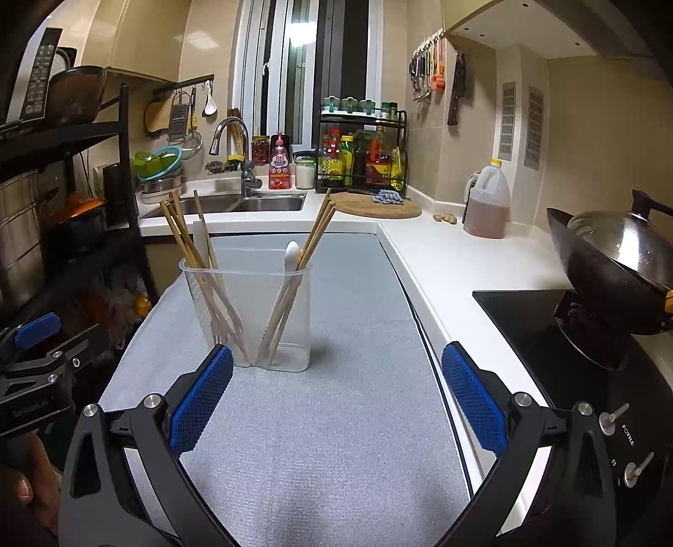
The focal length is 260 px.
Find the depth of the spot at (530, 206).
Options: 32.0 centimeters | 21.8 centimeters | 46.8 centimeters | 68.7 centimeters
68.7 centimeters
distance camera the spot at (315, 451)
Options: 107.3 centimeters | 49.0 centimeters | 22.4 centimeters
22.4 centimeters
Compute the depth of the spot at (243, 225) in camera coordinates.
Options: 125.6 centimeters | 72.0 centimeters | 41.3 centimeters | 219.1 centimeters
72.0 centimeters
